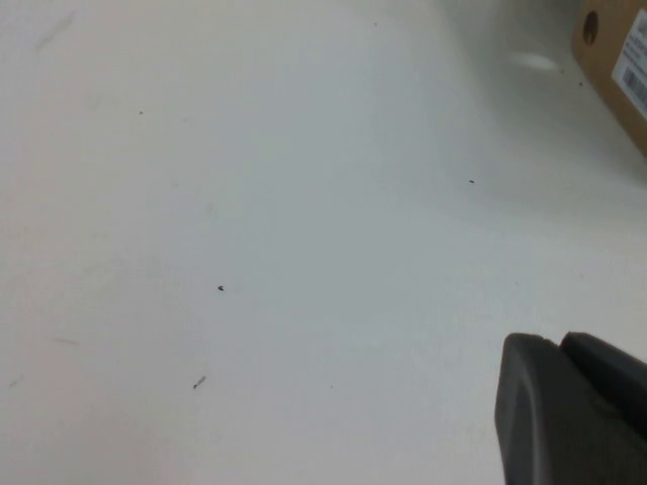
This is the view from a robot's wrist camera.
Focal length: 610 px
distance from camera to the spot at x=448, y=439 = 23.3 cm.
the spot at x=165, y=238/the spot at x=305, y=168 farther from lens = The spot at x=305, y=168.
depth to the spot at x=64, y=226 = 29.5 cm.
the spot at x=427, y=301 range from camera = 28.4 cm.
the spot at x=419, y=310 distance to camera = 27.9 cm.
